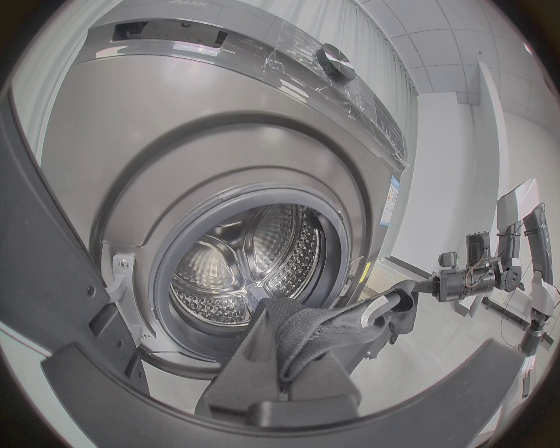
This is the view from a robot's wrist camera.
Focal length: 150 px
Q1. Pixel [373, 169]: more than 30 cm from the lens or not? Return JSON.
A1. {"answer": false}

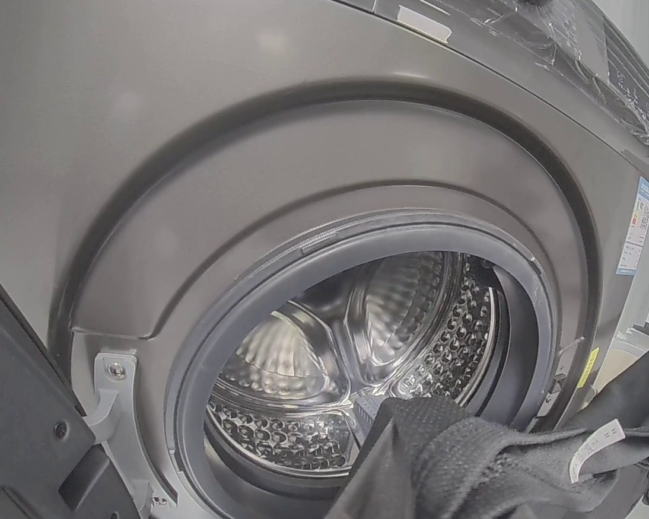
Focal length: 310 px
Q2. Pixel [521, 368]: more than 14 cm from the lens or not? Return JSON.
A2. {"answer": true}

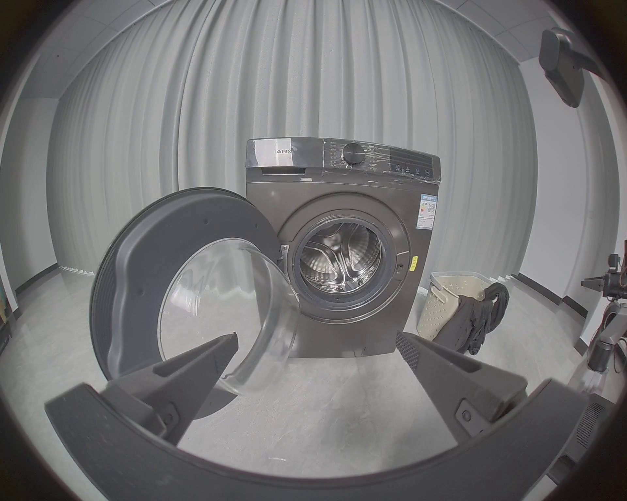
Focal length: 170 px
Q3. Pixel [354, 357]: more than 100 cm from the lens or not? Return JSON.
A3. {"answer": false}

